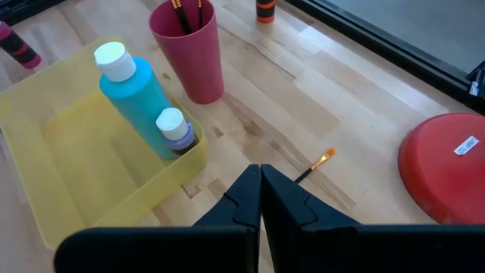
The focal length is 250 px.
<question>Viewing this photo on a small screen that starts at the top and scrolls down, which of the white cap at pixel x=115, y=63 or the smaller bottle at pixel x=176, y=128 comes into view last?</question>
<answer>The smaller bottle</answer>
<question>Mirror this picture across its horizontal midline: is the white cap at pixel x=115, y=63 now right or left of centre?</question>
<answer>Left</answer>
